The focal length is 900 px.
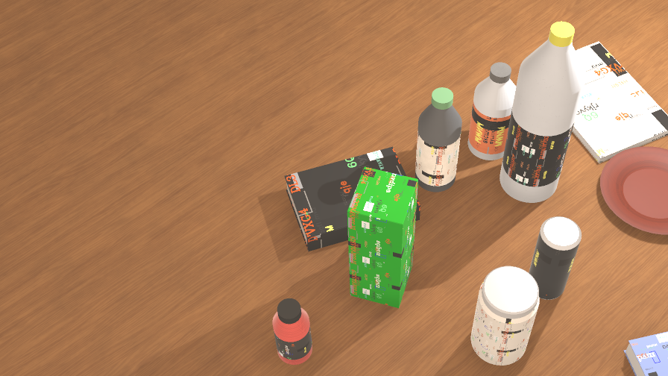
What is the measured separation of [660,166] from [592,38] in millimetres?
297

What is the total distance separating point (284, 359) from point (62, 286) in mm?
349

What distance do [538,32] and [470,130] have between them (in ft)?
0.982

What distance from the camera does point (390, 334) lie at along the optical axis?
1231mm

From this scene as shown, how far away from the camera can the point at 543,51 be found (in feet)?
3.805

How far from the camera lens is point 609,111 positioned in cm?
144.4

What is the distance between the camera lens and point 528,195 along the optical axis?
4.404 feet

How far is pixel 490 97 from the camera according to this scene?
131.3 centimetres

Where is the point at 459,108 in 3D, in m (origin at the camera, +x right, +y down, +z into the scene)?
(0.207, -0.131, 1.477)

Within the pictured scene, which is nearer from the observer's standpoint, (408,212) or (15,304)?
(408,212)

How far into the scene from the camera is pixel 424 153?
4.312ft

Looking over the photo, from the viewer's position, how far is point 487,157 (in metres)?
1.405

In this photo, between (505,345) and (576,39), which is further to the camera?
(576,39)

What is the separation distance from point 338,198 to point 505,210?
252 millimetres

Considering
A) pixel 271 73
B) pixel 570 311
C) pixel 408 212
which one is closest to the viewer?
pixel 408 212

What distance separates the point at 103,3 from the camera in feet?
5.458

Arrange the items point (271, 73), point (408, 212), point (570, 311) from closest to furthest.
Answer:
point (408, 212) < point (570, 311) < point (271, 73)

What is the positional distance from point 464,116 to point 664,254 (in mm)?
380

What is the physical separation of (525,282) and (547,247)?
2.89 inches

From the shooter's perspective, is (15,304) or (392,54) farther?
(392,54)

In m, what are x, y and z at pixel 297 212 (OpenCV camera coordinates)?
(-0.053, 0.037, 1.316)

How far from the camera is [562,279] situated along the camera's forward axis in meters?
1.212

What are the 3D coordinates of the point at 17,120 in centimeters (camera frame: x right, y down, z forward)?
(-52.7, -11.2, 149.4)
